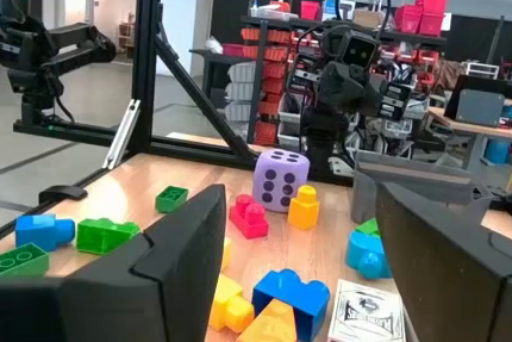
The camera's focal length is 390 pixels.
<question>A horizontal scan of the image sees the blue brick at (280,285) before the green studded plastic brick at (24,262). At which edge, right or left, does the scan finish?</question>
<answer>left</answer>
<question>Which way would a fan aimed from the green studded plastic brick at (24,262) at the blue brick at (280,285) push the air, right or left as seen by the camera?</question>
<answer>right</answer>
